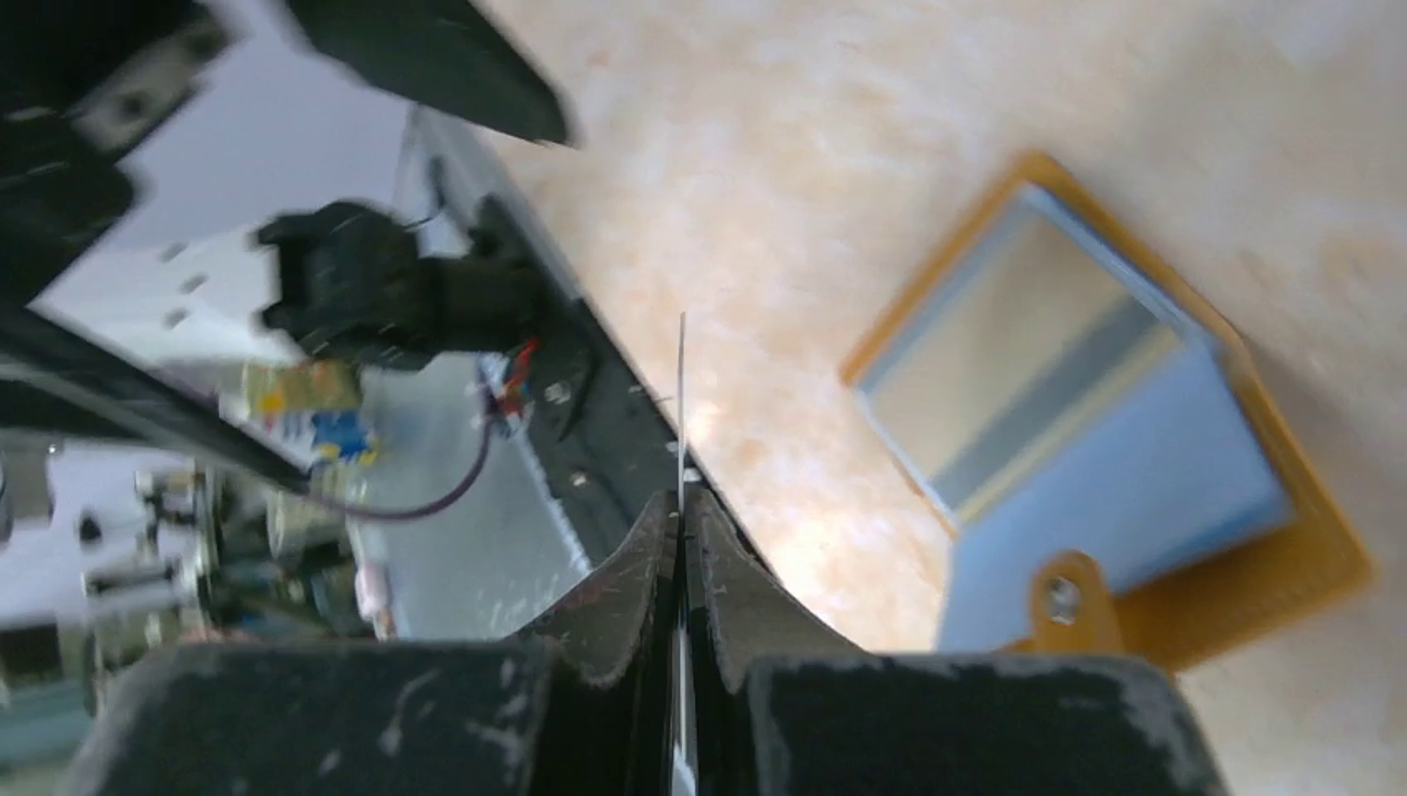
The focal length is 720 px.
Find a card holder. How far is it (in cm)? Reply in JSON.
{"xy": [1037, 377], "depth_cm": 21.0}
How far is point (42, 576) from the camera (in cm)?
245.8
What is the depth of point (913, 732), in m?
0.031
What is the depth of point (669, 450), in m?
0.372
